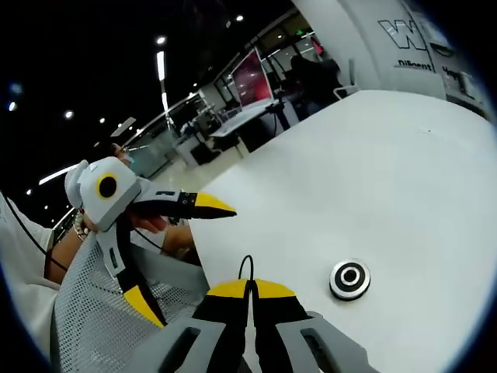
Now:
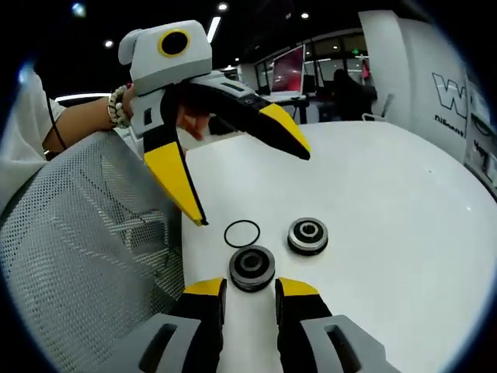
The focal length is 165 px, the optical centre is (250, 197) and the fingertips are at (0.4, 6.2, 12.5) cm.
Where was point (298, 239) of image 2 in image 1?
[341, 290]
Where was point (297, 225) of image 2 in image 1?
[335, 274]
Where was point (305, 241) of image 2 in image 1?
[348, 289]
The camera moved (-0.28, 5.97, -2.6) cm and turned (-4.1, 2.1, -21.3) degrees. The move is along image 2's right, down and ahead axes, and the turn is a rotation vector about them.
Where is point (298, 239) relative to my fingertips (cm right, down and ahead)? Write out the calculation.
Same point in image 1: (341, 290)
Lens distortion: too large to triangulate
Depth ~ 15.4 cm
Right of the camera ~ 4.7 cm
Down from the camera ~ 4.2 cm
Offset = (right, down, depth) - fingertips = (4.7, 4.2, 15.4) - (0.4, 6.2, 12.5) = (4.3, -2.0, 2.9) cm
Between the fingers? no
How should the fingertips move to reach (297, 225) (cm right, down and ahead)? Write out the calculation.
Same point in image 1: (335, 274)
Lens distortion: too large to triangulate
Depth ~ 16.8 cm
Right of the camera ~ 4.9 cm
Down from the camera ~ 3.0 cm
Offset = (right, down, depth) - fingertips = (4.9, 3.0, 16.8) - (0.4, 6.2, 12.5) = (4.5, -3.2, 4.3) cm
Between the fingers? no
